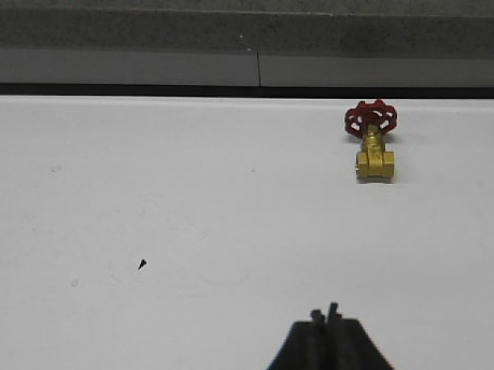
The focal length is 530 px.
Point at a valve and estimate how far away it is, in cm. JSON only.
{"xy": [368, 121], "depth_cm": 50.5}
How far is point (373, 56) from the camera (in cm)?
54.1
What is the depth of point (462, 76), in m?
0.568
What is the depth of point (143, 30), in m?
0.510
